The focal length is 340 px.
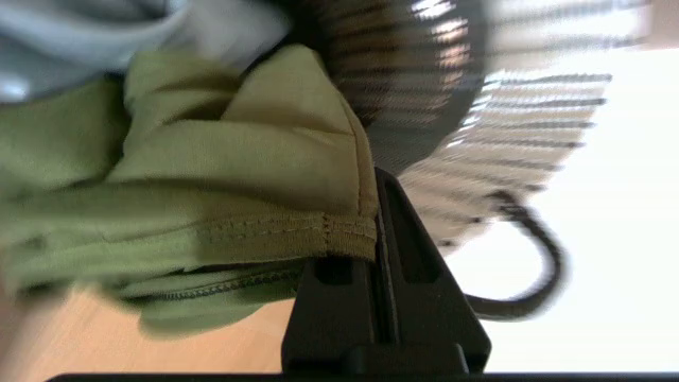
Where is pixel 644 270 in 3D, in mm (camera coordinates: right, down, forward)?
(399, 102, 448)

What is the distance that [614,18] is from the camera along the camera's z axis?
1.155 feet

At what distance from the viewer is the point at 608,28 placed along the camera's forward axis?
358mm

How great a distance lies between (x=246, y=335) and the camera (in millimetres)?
685

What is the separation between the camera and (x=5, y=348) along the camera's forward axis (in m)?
0.510

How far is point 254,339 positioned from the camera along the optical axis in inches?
27.38

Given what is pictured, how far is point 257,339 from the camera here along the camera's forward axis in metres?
0.699

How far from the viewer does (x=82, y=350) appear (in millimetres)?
540

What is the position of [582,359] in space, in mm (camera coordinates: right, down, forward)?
(317, 219, 446)

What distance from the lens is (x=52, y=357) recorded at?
53.3cm

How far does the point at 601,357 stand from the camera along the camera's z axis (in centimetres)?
43.5
